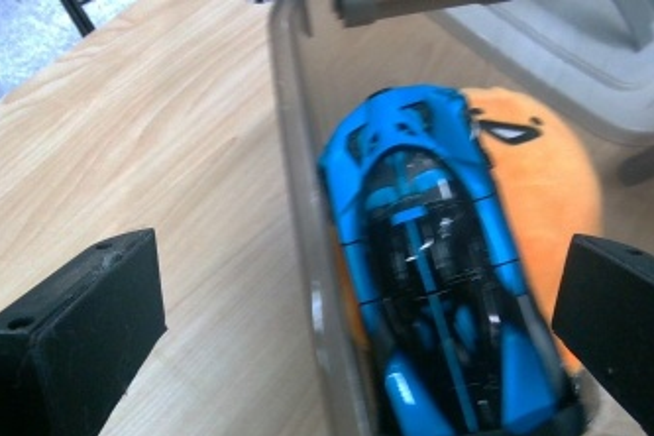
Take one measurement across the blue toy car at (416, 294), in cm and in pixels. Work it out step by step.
Real size ≈ 5.8 cm
Endpoints: (362, 315), (517, 257)
Size in the image = √((517 − 362)² + (315 − 257)²) = 165 px
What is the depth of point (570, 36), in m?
0.338
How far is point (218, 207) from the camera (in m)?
0.296
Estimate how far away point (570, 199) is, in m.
0.199
